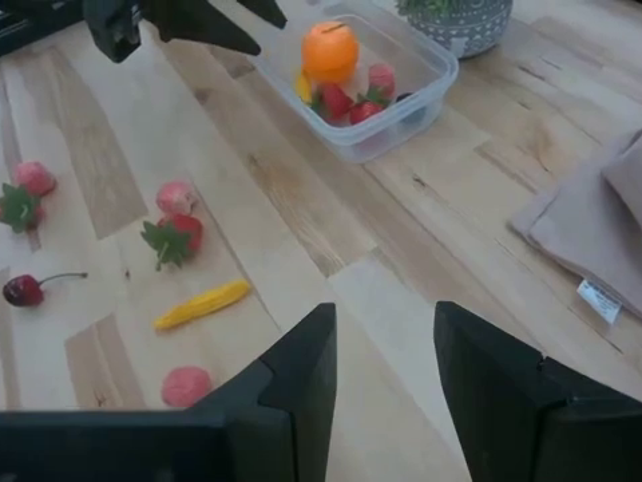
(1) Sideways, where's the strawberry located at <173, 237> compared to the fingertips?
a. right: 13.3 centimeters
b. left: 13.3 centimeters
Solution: b
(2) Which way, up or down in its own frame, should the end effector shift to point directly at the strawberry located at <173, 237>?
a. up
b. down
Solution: b
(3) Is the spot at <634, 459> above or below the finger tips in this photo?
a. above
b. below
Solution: b
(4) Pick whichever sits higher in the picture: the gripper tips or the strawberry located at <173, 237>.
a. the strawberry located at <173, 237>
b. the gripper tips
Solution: a
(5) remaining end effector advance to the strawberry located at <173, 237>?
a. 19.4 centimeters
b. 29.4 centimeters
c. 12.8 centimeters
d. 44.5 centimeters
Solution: a
